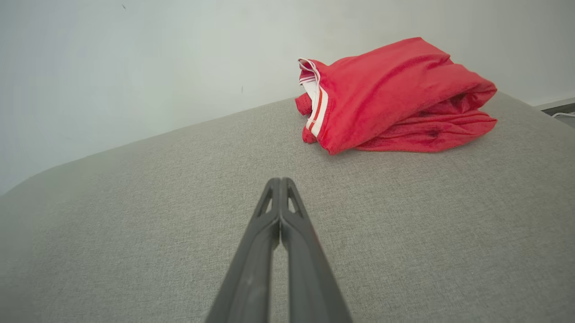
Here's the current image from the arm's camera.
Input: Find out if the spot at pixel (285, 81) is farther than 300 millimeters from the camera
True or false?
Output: true
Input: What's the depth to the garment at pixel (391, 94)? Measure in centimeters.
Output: 22.9
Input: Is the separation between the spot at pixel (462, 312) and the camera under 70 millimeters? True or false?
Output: false
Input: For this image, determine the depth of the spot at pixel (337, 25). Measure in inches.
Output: 19.8
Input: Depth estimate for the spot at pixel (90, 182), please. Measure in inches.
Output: 14.0
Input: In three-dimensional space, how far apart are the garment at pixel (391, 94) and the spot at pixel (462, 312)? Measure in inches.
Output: 7.5
